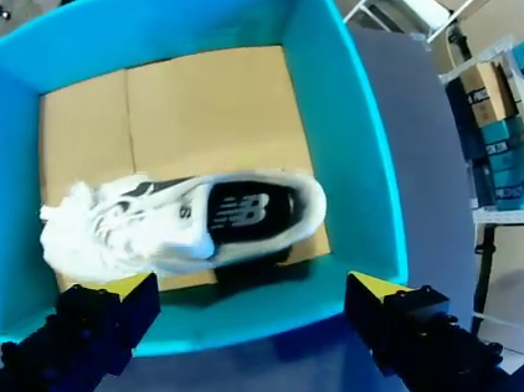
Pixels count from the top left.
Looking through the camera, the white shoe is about 171 mm away.
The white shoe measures 68 mm across.
